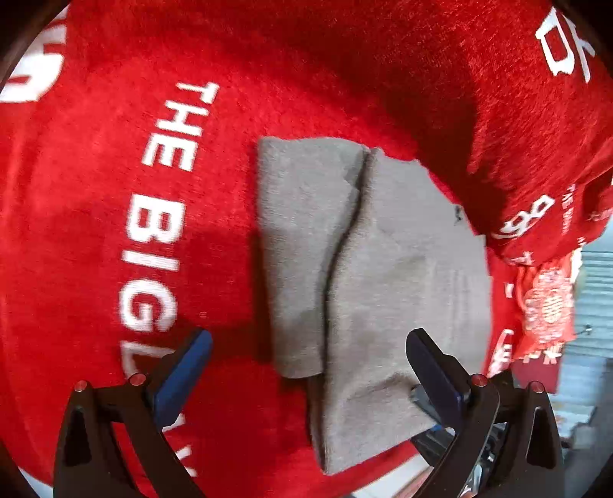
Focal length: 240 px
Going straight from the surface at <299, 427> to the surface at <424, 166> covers 31.5 cm.
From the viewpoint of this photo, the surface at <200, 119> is 12.8 cm away.
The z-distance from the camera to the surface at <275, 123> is 16.0 cm.
